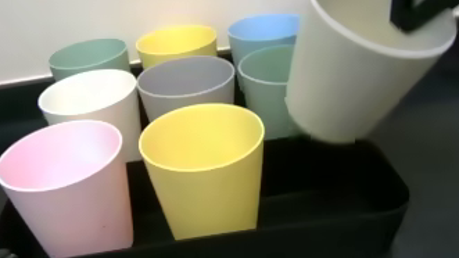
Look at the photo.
Q: Point to a white cup. Answer "null" if you can't see it.
A: (361, 56)
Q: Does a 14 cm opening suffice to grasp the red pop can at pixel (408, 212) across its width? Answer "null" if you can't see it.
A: null
Q: How far does the camera sit from the pink cup at pixel (61, 187)? Answer "null" if you can't see it.
A: 23.6 cm
